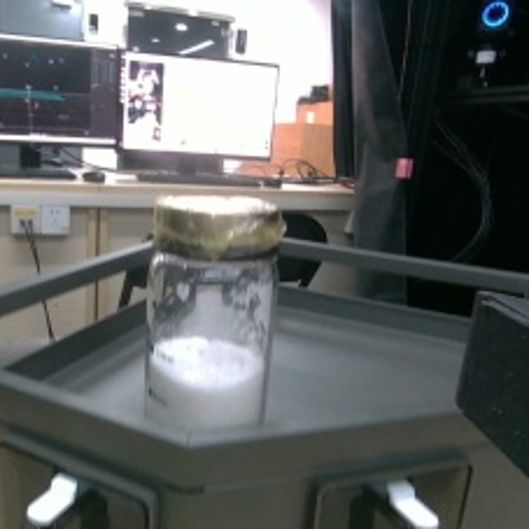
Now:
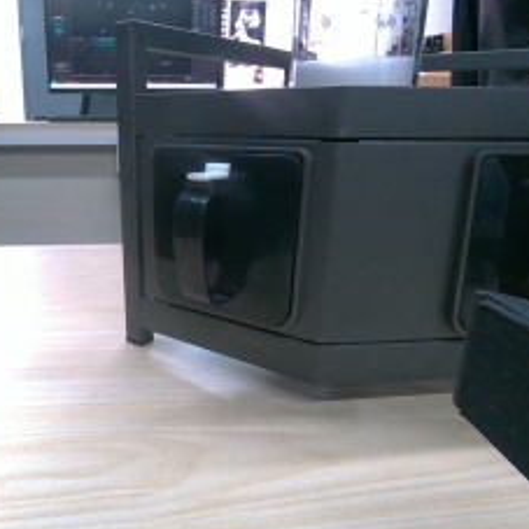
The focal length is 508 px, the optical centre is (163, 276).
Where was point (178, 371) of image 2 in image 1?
out of view
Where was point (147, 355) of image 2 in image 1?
out of view
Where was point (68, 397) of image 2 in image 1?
out of view
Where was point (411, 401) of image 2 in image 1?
out of view
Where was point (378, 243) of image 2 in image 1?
out of view
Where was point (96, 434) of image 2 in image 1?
out of view
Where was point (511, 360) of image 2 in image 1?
on the gripper
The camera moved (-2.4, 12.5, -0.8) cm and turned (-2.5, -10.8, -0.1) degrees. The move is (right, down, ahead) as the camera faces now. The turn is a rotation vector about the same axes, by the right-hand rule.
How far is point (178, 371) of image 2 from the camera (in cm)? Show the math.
Same point in image 1: out of view, so can't triangulate
Estimated depth ≈ 26.0 cm
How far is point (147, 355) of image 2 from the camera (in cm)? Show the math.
Same point in image 1: out of view, so can't triangulate
Estimated depth ≈ 27.9 cm
